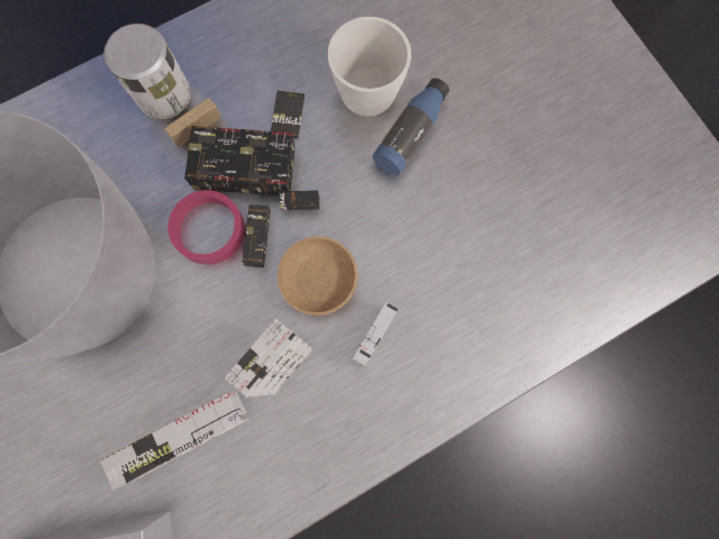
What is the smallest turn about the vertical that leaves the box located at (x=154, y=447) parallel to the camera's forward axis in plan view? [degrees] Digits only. 61
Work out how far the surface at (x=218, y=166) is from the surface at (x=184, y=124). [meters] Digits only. 0.081
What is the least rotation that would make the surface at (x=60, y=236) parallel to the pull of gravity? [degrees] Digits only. 90
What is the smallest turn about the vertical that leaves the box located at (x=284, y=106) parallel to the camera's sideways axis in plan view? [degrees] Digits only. 83
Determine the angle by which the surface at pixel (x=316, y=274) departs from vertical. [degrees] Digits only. 90
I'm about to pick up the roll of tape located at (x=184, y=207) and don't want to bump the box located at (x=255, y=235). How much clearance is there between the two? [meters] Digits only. 0.006
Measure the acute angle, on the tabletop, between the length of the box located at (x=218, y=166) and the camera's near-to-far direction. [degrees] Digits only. 87
